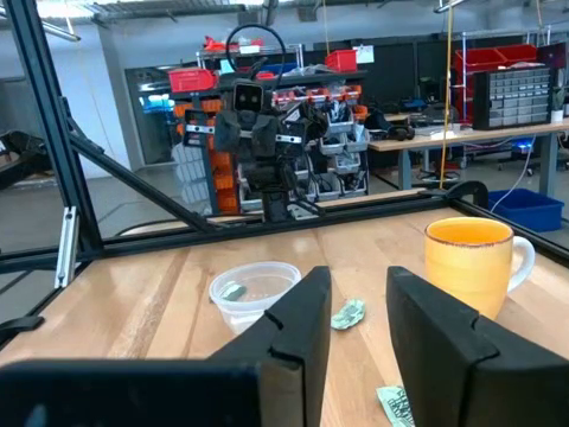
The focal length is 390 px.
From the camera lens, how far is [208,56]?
2.84 metres

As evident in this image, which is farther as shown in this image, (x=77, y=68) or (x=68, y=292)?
(x=77, y=68)

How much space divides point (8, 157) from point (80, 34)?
5.42 metres

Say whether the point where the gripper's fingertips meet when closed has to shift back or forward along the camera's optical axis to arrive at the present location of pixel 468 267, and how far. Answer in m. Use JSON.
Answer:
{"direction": "forward", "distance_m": 0.246}

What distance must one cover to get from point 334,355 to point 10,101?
629.7 cm

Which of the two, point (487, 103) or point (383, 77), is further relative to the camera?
point (383, 77)

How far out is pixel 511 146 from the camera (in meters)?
5.07

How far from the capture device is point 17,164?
821 mm

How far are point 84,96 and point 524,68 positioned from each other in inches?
207.01

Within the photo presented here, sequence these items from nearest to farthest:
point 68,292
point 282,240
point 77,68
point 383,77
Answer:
point 68,292 → point 282,240 → point 383,77 → point 77,68

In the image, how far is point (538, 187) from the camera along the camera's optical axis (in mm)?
3413

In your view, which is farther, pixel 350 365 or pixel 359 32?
pixel 359 32

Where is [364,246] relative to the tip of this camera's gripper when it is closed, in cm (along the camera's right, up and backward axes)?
(11.9, -3.7, -54.7)

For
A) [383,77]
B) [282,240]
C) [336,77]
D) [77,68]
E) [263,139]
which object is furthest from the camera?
[77,68]

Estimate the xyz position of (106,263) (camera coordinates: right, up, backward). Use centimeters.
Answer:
(-32.6, -9.3, -73.4)

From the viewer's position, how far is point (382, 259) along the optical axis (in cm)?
59.0

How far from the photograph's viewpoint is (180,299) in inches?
21.70

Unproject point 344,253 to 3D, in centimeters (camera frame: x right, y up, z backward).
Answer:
(10.2, -6.7, -63.7)

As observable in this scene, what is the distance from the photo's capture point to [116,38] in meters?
5.34

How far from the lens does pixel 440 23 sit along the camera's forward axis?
15.922 feet

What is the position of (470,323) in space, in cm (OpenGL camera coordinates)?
(3.4, -2.0, -6.8)

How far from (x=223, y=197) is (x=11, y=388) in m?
2.86

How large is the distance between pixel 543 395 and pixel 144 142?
5.94m

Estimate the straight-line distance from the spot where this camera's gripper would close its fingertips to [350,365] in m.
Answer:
0.29

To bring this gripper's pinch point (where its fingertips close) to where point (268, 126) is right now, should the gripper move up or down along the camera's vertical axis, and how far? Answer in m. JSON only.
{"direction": "up", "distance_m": 0.150}

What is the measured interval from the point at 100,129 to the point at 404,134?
4.43m

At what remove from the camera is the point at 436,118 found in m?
2.90
